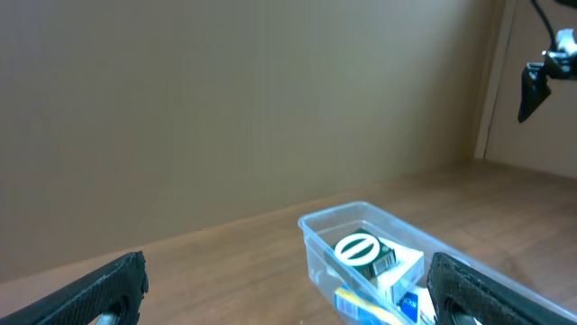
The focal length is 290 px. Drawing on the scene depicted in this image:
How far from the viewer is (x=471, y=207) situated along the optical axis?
648mm

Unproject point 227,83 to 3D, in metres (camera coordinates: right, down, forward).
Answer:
(-0.123, -0.159, 0.584)

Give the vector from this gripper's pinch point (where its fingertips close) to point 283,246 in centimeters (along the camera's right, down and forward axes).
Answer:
(-1.0, 12.5, 46.6)

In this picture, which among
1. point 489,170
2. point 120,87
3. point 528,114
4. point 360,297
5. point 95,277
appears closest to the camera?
point 95,277

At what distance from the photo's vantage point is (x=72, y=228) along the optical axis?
1.759ft

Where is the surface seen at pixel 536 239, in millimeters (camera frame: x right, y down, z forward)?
(440, 135, 514)

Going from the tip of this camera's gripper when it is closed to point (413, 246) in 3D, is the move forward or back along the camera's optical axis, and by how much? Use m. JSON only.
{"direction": "forward", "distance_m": 0.311}

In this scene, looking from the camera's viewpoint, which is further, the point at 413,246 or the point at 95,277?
the point at 413,246

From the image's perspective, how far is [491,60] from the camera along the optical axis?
90.6cm

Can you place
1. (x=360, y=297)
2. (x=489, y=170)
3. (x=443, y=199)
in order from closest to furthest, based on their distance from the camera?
(x=360, y=297)
(x=443, y=199)
(x=489, y=170)

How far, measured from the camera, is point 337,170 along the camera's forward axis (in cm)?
75.9

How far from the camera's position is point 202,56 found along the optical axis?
0.551m

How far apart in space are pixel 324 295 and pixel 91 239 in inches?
17.71

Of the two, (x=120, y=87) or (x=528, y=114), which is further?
(x=120, y=87)

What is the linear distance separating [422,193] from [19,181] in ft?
2.716

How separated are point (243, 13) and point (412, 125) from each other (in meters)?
0.546

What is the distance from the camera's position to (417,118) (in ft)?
2.733

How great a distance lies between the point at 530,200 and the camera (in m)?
0.653

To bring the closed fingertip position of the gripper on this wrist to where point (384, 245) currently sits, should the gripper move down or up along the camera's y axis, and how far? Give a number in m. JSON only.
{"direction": "down", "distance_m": 0.066}

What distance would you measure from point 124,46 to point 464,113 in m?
0.933

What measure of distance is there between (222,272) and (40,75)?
43.0 centimetres

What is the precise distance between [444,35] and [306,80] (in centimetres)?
44.1

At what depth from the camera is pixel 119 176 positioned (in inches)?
21.50

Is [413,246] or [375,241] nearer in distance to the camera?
[375,241]

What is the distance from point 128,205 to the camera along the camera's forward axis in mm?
567

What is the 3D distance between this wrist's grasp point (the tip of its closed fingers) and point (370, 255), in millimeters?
286

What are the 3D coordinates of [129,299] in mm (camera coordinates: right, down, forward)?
(-47, 40, 85)
